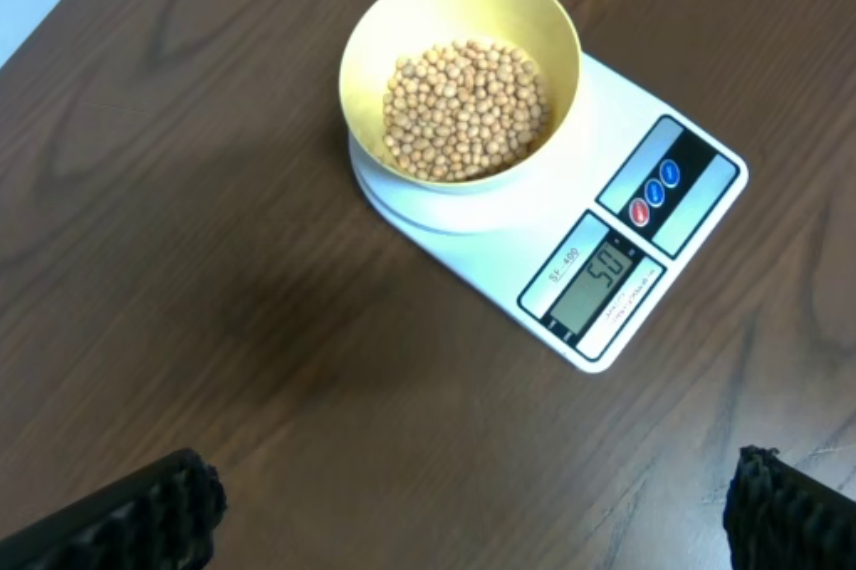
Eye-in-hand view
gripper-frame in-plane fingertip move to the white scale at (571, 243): right 53 mm; down 36 mm
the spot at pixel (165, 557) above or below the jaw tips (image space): below
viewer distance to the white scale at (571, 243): 303 mm
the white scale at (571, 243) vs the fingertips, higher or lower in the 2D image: higher
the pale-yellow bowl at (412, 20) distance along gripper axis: 255 mm
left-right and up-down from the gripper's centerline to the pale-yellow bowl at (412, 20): left 35 mm; up 76 mm
